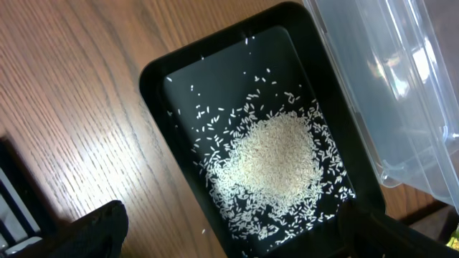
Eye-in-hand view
Moving forward 0.1 metres along where it's aimed, does the hand stay short of the black tray at (282, 27)?
[a] Yes [b] No

a

Is the black tray at (282, 27) left or right of the gripper, and by how much?
[a] 0.059 metres left [b] 0.059 metres right

b

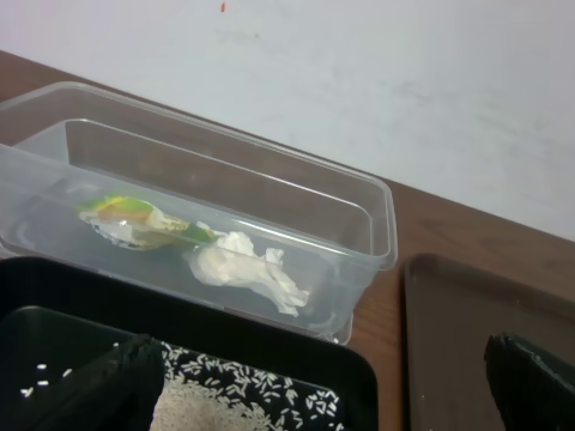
Moving forward 0.1 metres along where it's aimed, does the hand stay short of the large dark brown serving tray at (467, 305)?
[a] No [b] Yes

b

Is the black tray at (36, 310) left or right of the gripper, and by how much?
[a] 0.202 metres right [b] 0.202 metres left

b

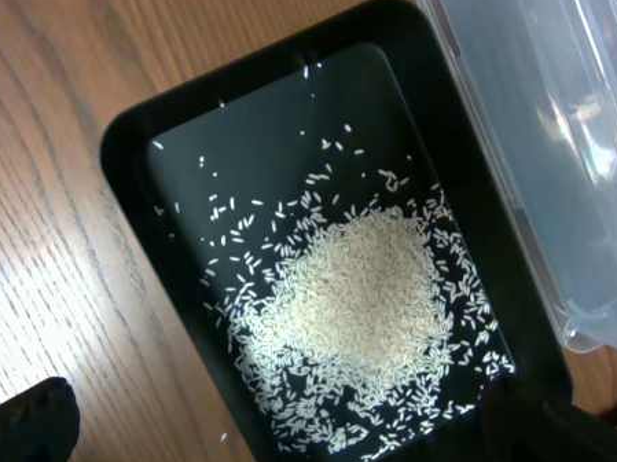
Moving forward 0.4 metres along where it's aimed, does the hand stay short of the black tray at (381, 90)?
[a] No [b] Yes

a

Is the black tray left or right of the gripper, and by how much?
[a] 0.063 metres left [b] 0.063 metres right

b

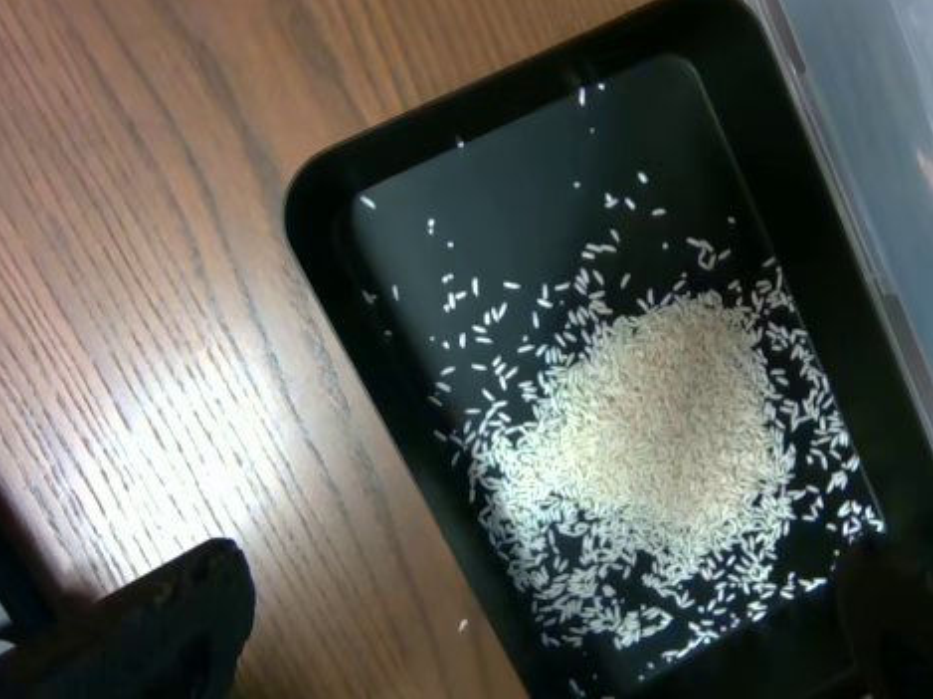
Moving forward 0.3 metres along where it's aimed, does the hand stay short of the black tray at (683, 62)?
[a] No [b] Yes

a

Is the black tray at (683, 62) left or right of the gripper, and by how much?
[a] 0.059 metres right [b] 0.059 metres left

a

